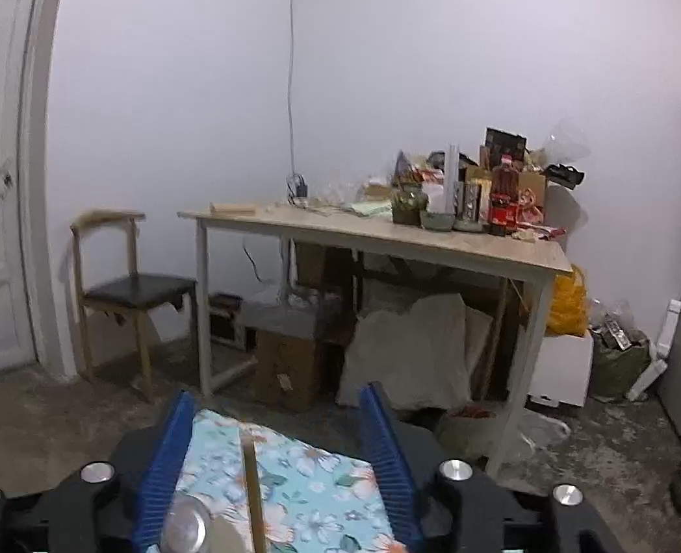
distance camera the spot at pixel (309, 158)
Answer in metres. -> ~2.544m
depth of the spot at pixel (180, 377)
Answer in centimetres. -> ~159.7cm
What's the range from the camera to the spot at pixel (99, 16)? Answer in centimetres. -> ~123.7cm
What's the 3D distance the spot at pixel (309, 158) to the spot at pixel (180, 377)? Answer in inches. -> ~63.7in
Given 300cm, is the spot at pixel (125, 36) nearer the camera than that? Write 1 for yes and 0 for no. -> 1
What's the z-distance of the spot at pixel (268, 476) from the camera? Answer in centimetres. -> ~42.9cm
